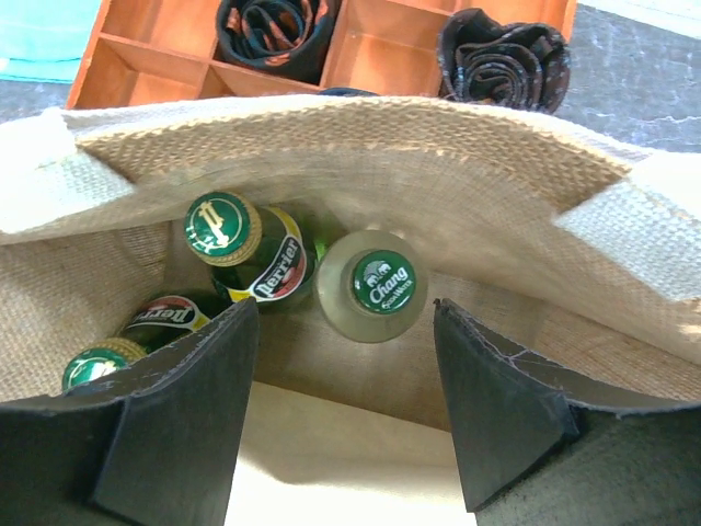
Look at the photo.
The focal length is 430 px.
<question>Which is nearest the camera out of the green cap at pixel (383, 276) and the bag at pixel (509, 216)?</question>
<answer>The bag, by the look of it.</answer>
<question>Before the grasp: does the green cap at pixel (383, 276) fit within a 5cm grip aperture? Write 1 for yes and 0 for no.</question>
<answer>1</answer>
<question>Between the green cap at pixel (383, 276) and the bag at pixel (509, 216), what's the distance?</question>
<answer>5cm or so.</answer>
